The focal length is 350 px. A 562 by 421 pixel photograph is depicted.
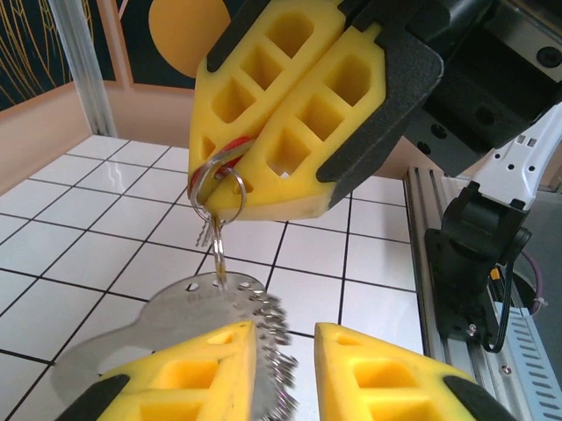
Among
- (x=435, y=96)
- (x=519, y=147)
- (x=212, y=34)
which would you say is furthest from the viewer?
(x=212, y=34)

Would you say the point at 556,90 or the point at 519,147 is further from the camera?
the point at 519,147

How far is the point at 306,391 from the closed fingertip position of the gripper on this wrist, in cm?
30.6

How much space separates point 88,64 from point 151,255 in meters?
0.516

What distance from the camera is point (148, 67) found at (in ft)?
2.451

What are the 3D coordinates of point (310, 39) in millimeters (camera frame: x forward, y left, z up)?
(89, -8, 44)

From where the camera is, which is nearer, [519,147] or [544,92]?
[544,92]

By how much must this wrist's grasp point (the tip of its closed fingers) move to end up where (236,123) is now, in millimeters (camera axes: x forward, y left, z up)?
(1, 13, 59)

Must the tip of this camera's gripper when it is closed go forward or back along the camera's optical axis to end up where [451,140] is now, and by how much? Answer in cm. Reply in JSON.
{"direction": "forward", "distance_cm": 2.8}

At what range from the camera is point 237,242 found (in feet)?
1.749

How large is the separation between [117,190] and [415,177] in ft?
1.898

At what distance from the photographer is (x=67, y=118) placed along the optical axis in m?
0.758

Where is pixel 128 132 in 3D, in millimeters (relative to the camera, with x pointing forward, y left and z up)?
(852, 372, 196)

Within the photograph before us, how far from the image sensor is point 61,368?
367mm

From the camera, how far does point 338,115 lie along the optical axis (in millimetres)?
88

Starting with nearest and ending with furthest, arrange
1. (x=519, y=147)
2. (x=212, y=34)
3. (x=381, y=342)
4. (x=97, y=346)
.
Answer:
(x=381, y=342) < (x=519, y=147) < (x=97, y=346) < (x=212, y=34)

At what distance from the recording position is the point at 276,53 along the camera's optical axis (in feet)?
0.300

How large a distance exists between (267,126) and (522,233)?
1.282ft

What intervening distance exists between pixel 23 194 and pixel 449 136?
2.324 ft

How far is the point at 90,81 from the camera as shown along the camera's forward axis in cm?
77.3

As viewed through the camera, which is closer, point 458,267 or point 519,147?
point 519,147

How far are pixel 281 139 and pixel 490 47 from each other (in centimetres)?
6.5

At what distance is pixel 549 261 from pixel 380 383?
0.595 m

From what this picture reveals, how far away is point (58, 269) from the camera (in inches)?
18.72

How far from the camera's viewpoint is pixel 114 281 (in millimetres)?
464

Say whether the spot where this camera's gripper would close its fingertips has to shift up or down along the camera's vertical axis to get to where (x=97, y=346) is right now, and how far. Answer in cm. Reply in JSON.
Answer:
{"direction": "down", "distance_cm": 11.7}

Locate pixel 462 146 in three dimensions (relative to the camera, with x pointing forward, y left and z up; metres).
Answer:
(0.120, -0.064, 0.023)
